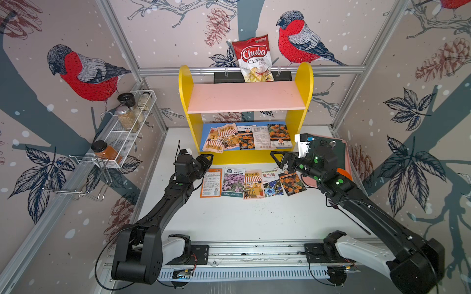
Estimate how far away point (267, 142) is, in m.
0.957
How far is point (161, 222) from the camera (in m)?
0.467
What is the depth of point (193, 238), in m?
0.802
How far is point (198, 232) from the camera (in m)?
0.813
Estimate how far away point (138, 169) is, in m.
0.981
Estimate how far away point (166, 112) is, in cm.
119.6
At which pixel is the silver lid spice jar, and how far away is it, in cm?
(127, 119), 72.5 cm
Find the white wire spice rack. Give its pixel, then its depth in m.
(123, 131), 0.786 m
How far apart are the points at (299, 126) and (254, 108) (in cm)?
23.8
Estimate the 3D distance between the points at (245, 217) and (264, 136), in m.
0.431
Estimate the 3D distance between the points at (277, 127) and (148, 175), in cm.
81.1
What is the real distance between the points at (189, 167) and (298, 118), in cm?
50.7
